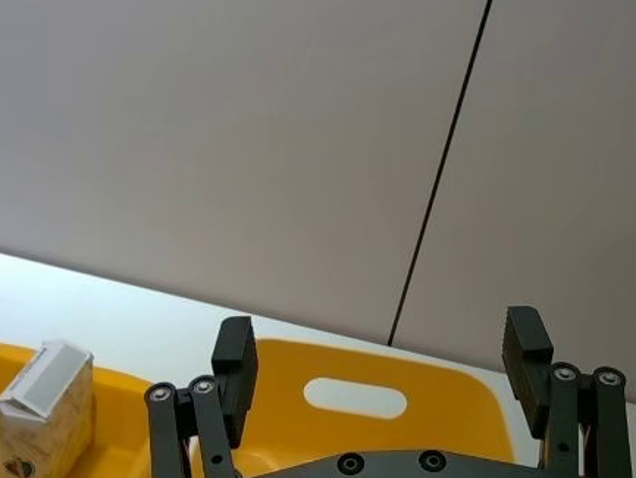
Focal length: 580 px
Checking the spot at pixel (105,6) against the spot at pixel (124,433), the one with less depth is the spot at pixel (124,433).
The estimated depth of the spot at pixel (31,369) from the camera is 36.7 cm.
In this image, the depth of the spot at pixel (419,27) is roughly 43.9 cm.
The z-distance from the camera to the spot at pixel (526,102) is 44.6 cm.
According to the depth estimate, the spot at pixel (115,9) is 50.8 cm from the camera.
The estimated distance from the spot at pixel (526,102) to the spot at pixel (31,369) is 39.8 cm.
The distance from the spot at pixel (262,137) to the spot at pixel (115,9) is 16.0 cm.
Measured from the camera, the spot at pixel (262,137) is 53.7 cm away.
